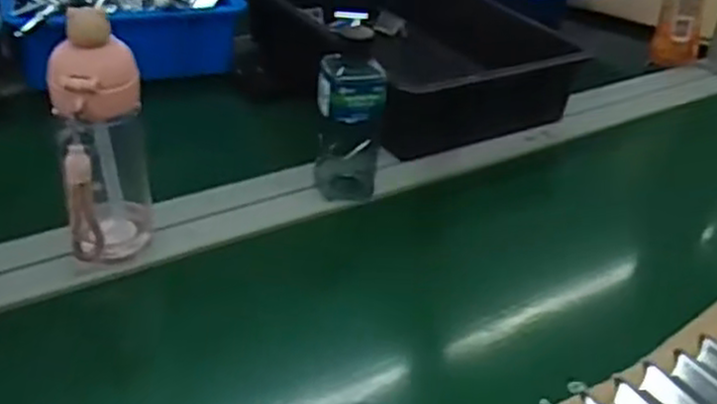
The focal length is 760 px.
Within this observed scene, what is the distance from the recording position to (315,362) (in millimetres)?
1032

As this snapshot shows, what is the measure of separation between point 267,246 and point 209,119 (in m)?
0.20

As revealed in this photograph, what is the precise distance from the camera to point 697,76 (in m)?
1.15

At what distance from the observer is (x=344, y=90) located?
0.70 meters

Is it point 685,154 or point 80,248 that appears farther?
point 685,154

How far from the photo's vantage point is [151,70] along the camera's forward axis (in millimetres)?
950

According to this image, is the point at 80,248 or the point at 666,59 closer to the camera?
the point at 80,248

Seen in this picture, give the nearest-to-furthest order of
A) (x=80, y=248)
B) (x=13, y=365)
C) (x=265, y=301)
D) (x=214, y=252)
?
(x=80, y=248) < (x=13, y=365) < (x=214, y=252) < (x=265, y=301)

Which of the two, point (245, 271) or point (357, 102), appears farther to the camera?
point (245, 271)

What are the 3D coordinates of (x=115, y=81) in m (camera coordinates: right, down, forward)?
(-0.182, -0.090, 0.572)

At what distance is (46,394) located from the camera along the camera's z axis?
0.74m

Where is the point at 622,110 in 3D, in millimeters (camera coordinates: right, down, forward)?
(371, -129, 1072)

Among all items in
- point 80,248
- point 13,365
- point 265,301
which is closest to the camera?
point 80,248

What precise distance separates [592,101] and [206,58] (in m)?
0.55

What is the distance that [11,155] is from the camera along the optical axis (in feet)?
3.74

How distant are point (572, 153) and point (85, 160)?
2.474 ft

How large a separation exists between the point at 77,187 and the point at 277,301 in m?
0.36

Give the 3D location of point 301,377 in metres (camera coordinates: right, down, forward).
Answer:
(-0.077, 0.239, 1.034)

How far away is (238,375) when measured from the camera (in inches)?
37.14

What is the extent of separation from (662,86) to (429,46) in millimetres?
354

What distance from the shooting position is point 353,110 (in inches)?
27.99

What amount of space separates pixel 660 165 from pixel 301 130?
0.58 meters

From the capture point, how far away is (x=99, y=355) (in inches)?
29.26
